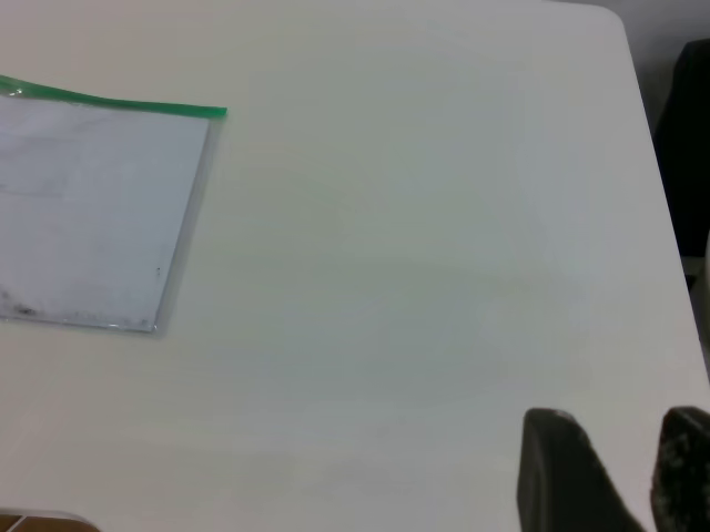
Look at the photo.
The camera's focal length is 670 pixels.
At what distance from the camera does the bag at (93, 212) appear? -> Around 563 millimetres.
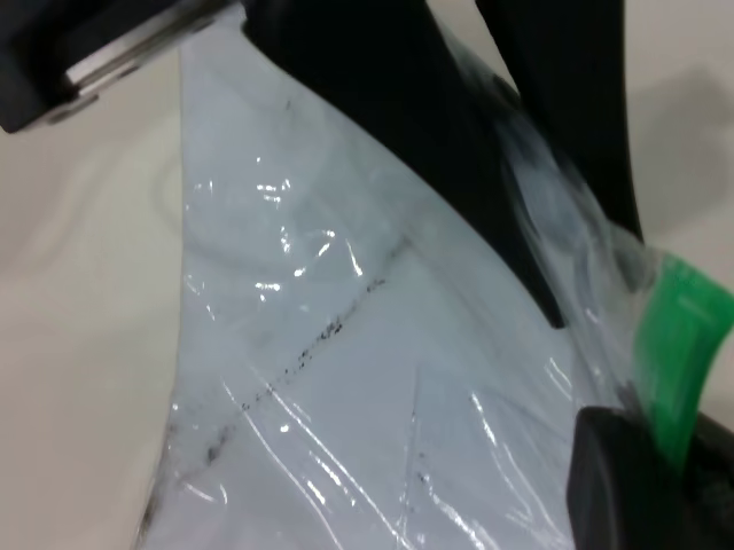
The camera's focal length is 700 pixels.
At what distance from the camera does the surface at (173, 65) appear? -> Around 328 millimetres.
